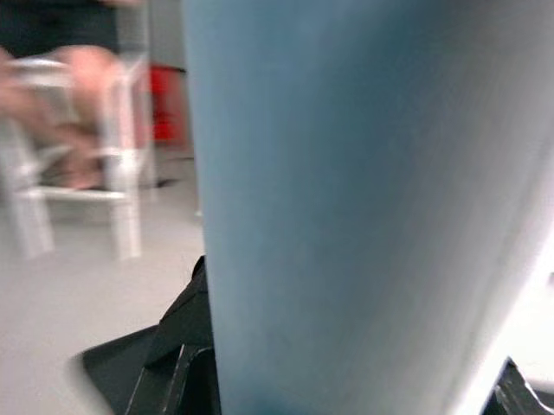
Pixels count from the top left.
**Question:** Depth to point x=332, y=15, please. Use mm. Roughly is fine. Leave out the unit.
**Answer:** 44

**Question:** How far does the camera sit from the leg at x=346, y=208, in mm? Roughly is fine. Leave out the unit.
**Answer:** 51

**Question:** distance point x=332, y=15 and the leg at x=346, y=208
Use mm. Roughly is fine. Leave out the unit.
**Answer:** 25

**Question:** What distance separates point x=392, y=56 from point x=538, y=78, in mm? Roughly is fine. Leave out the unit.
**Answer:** 21

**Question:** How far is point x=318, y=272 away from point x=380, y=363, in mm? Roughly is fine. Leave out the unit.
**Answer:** 21

